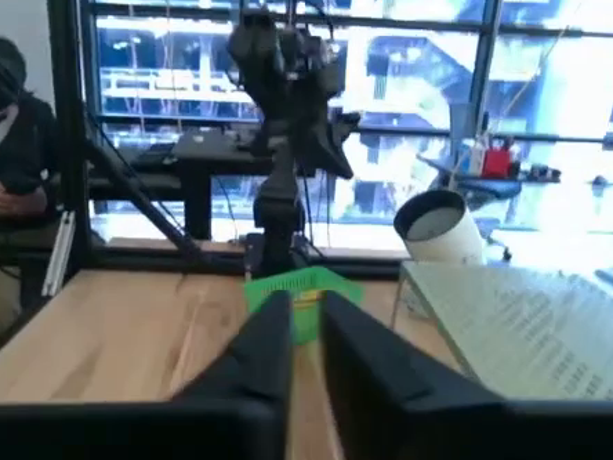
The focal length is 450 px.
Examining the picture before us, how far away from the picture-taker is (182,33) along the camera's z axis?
3.34 metres

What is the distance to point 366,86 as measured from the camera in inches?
146.05

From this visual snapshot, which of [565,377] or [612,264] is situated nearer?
[565,377]

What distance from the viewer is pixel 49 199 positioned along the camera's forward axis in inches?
55.93

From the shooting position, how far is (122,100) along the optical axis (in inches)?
132.72

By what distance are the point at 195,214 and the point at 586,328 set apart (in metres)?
1.07

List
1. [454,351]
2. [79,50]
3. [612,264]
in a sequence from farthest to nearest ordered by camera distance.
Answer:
1. [612,264]
2. [79,50]
3. [454,351]

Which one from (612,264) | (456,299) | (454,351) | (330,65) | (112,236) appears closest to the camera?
(454,351)

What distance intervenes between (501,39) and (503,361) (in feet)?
12.86

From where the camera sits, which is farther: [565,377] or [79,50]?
[79,50]

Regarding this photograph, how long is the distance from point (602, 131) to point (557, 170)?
5.603 feet

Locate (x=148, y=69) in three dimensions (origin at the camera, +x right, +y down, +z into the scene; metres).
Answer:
(-1.227, -1.239, 3.354)

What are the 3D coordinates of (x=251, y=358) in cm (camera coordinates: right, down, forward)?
(-0.9, 2.0, 6.9)

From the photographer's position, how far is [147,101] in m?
3.40

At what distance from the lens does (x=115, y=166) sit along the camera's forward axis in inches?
30.27

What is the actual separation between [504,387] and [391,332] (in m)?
0.30

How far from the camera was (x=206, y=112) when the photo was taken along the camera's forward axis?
11.458 feet

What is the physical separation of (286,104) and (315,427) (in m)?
0.39

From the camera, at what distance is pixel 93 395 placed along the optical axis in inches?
18.76

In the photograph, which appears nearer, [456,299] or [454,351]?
[454,351]

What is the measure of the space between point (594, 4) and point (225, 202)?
3.74m

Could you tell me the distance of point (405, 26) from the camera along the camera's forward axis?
362.5 cm

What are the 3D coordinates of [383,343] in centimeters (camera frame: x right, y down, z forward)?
(1.3, 1.9, 7.7)
